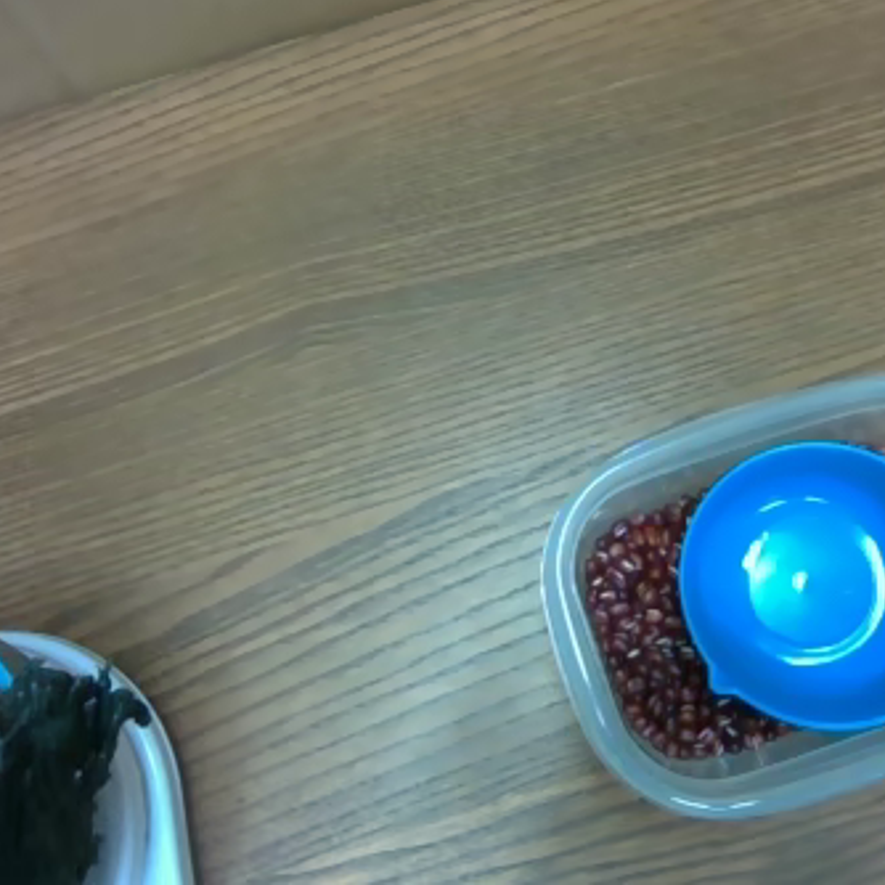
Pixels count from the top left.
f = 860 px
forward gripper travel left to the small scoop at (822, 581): 6.6 in
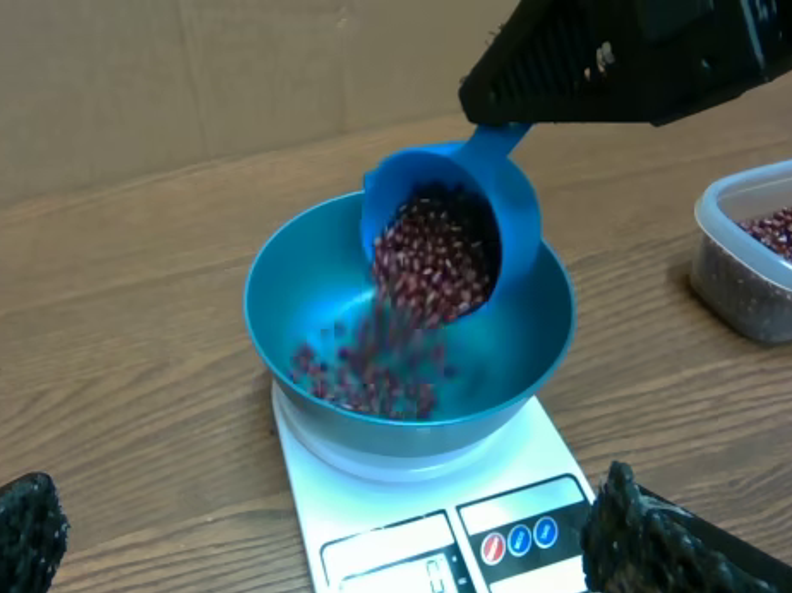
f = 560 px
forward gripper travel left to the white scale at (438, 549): 5.0 in
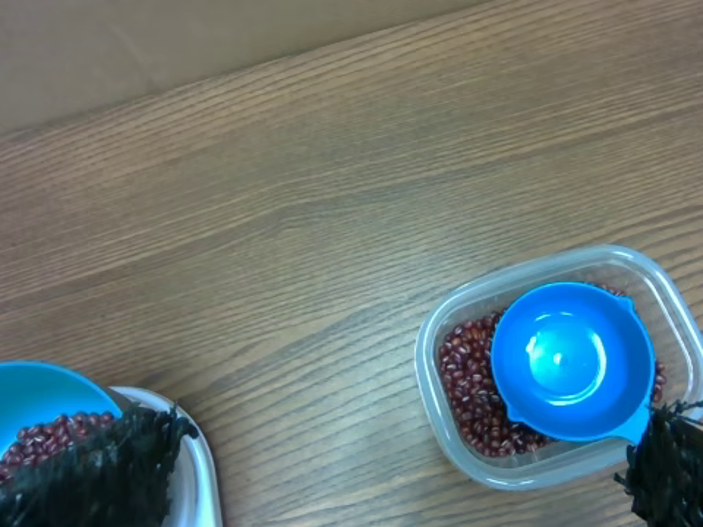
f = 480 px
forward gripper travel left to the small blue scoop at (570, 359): 6.6 in
